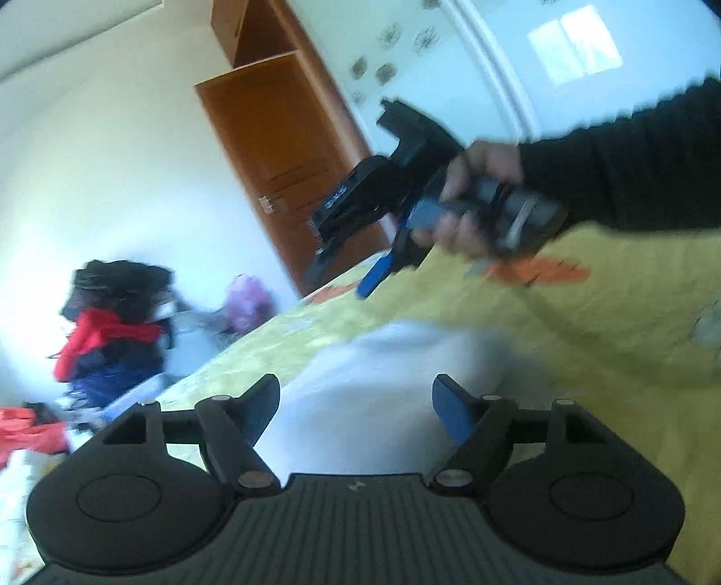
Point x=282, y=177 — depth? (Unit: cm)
The camera is 254.1 cm from point x=282, y=177.
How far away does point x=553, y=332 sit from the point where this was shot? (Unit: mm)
I'd say 275 mm.
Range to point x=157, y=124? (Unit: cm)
That's 202.9 cm.
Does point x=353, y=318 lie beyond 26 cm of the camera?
yes
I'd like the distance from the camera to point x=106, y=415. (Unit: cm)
Point x=106, y=415 sits about 74.0 cm away.
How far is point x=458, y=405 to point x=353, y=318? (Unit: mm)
Approximately 445 mm.
